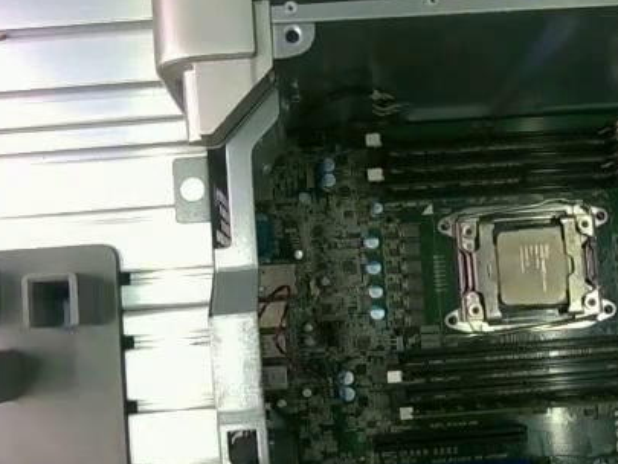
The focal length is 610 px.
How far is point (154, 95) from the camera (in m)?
0.378
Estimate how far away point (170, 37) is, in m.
0.211
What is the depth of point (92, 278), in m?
0.364
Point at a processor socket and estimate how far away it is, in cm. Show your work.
Position in the image: (525, 258)
Edge pixels: (458, 271), (595, 262)
Size in pixels = √((595 - 458)² + (271 - 262)²) = 137 px
Actual size ≈ 8.2 cm
Distance = focal length · actual size / size in pixels = 610 · 8.2 / 137 = 36.5 cm
